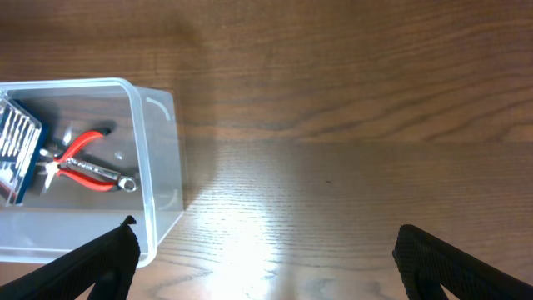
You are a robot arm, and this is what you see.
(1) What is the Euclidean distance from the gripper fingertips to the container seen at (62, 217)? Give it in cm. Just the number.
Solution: 40.9
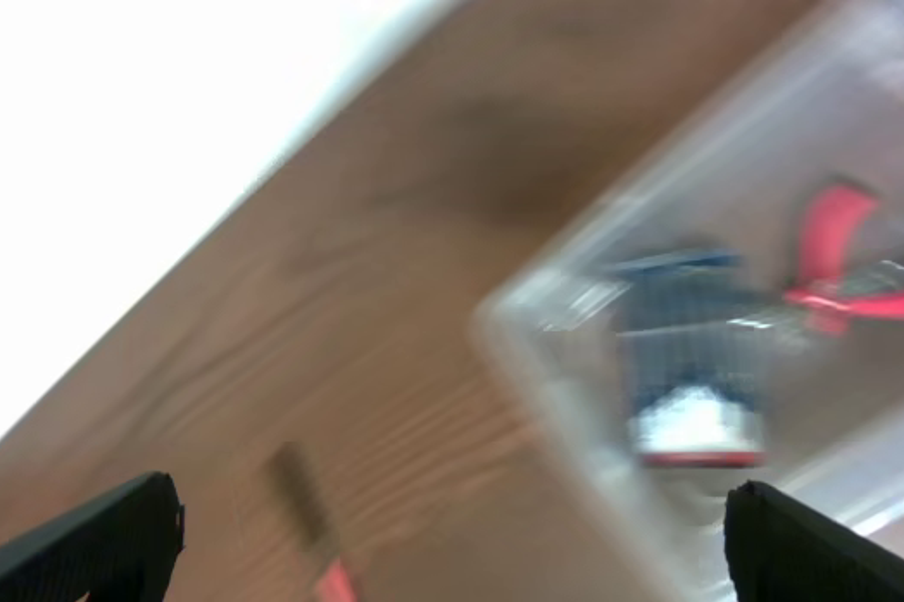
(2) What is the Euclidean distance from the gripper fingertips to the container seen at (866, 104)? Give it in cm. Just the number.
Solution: 39.4
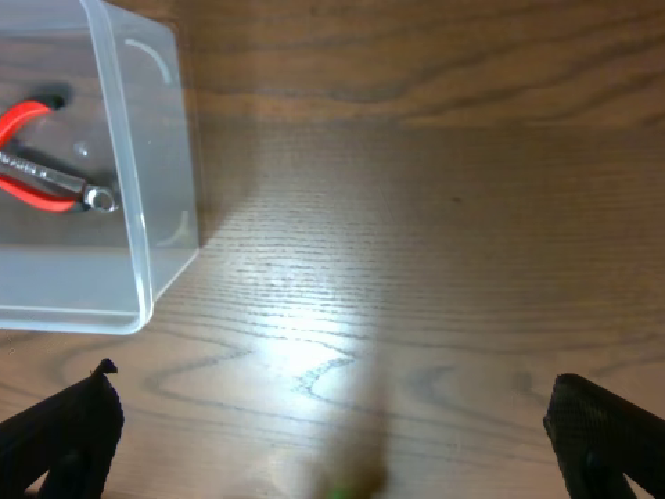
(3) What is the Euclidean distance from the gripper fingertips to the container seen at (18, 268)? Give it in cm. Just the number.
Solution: 35.5
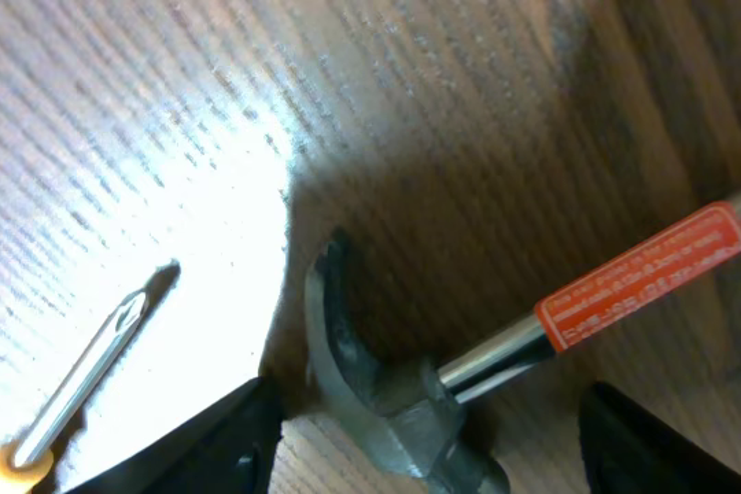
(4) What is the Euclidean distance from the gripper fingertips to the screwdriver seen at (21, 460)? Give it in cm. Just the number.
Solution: 8.4
